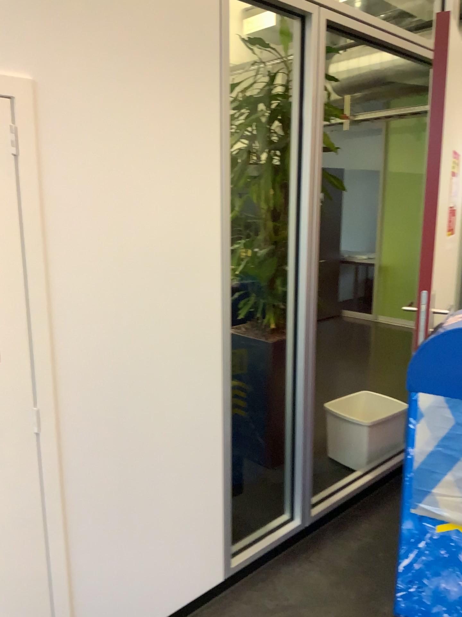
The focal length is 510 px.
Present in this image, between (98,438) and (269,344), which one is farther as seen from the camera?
(269,344)

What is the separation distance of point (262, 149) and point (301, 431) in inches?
54.1

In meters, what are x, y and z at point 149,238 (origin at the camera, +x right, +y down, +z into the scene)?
(-0.23, -0.18, 1.49)

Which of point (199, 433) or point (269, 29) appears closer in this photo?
point (199, 433)

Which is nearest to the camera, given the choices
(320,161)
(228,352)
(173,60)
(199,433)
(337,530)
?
(173,60)

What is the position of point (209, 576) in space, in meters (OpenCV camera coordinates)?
(-0.07, 0.99, 1.86)

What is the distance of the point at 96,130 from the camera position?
1331 mm

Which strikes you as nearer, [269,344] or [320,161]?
[320,161]

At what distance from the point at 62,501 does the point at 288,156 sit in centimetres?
144

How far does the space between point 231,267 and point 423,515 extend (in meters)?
1.36

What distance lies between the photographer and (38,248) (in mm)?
1263

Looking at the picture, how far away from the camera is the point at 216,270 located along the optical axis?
1673 mm

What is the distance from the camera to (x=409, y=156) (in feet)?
8.82

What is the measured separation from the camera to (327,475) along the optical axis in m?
2.68

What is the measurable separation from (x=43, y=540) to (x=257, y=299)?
63.5 inches

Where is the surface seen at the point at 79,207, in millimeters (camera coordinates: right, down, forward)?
(-389, -244, 1330)

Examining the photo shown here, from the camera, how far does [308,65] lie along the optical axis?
1883 millimetres

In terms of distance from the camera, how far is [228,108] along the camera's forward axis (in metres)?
1.82

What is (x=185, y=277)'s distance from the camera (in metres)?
1.60

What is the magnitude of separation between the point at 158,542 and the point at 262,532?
60 centimetres

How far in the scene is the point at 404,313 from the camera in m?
2.86

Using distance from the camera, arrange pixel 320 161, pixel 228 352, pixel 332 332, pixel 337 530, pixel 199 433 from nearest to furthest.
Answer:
pixel 199 433 < pixel 228 352 < pixel 337 530 < pixel 320 161 < pixel 332 332

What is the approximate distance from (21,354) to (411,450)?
1.25 m
